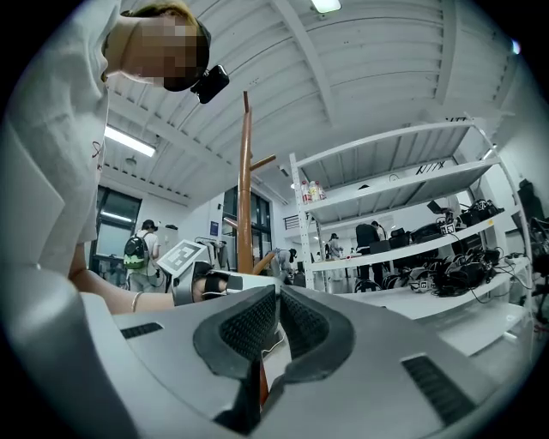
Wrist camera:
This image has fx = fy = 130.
Input: Could you estimate how far the surface at x=262, y=113 is from the camera?
Output: 1.42 m.
Input: I'd like to know the distance between the surface at x=322, y=174 and the surface at x=164, y=207.
Output: 3.55 m.
Input: Okay, how far behind the surface at x=164, y=207 does the surface at x=226, y=257 sit?
Output: 1.04 m.
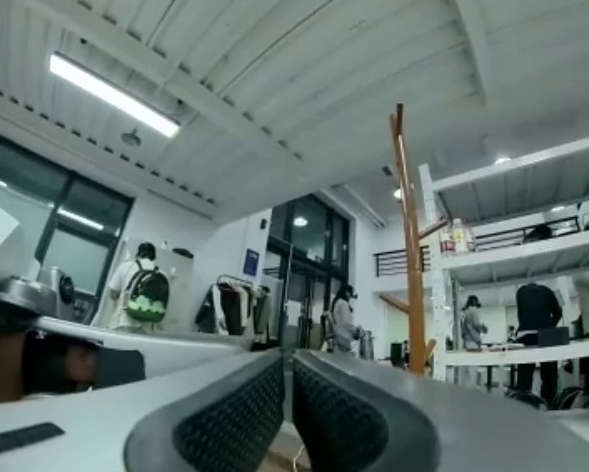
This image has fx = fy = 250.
Input: Could you estimate how far the surface at x=468, y=75 is from the camera?
Output: 1.49 m.
Input: I'd like to know the distance between the surface at x=102, y=182 and the surface at x=286, y=129.
Output: 2.80 m.
